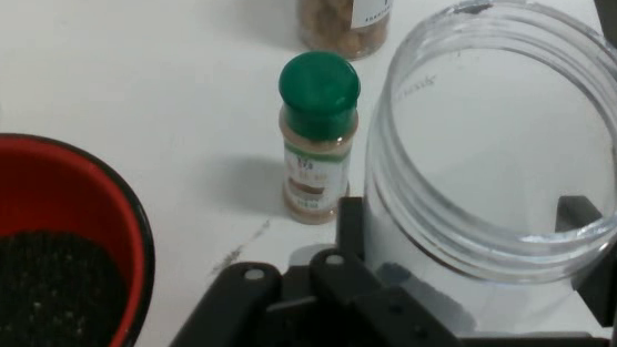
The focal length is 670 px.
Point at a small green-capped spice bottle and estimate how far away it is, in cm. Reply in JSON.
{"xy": [319, 84], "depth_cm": 29.3}
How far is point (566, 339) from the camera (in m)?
0.12
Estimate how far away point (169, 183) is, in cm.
37.7
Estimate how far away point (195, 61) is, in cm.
43.0
